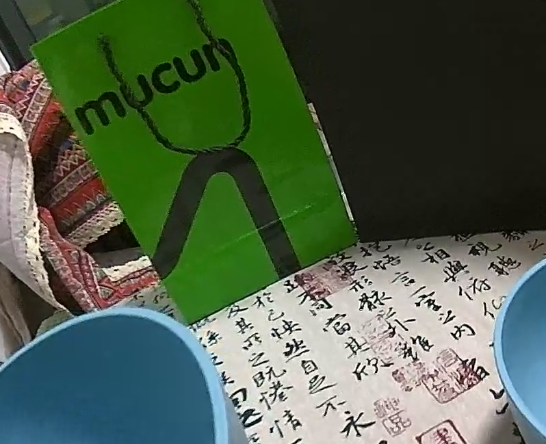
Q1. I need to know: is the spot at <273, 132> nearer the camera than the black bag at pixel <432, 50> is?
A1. no

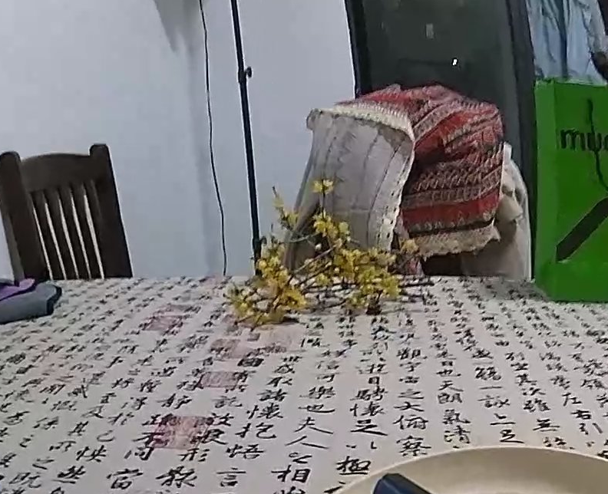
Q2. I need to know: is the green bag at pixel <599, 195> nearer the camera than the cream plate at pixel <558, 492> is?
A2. no

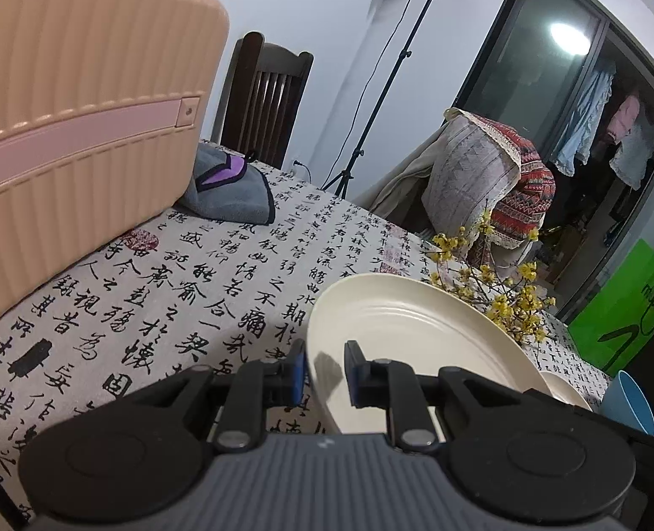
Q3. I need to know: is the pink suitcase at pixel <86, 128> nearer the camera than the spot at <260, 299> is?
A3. yes

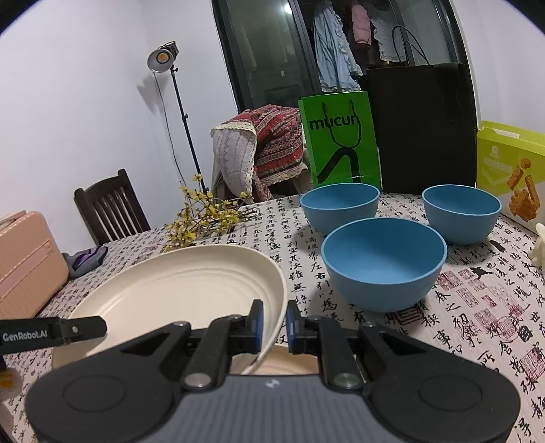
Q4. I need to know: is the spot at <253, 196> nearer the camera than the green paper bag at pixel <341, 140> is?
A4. no

